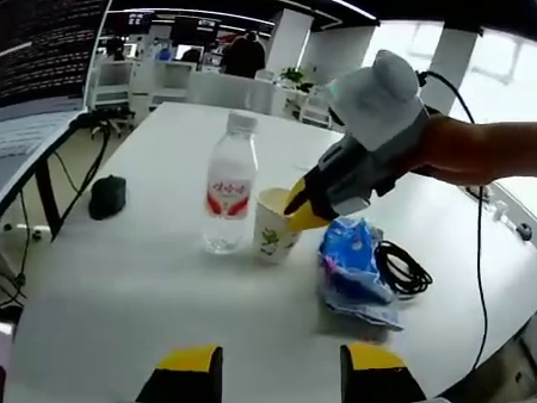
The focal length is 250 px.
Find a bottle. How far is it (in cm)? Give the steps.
Location: (233, 167)
Edge pixels: (208, 179), (251, 188)
Size in the image = √((251 - 208)² + (188 - 179)²) = 44 px
Actual size ≈ 4.6 cm
Distance = focal length × actual size / size in the image = 250 × 4.6 / 44 = 26.1 cm
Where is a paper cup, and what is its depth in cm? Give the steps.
Location: (276, 240)
Edge pixels: (274, 263), (280, 189)
Size in the image = √((280 - 274)² + (263 - 189)²) = 74 px
Actual size ≈ 9.7 cm
Distance = focal length × actual size / size in the image = 250 × 9.7 / 74 = 32.8 cm
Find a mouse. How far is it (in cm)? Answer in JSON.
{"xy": [109, 191], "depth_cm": 30.0}
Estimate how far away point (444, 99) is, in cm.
232.3
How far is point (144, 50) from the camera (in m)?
2.284
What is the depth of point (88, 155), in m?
1.799
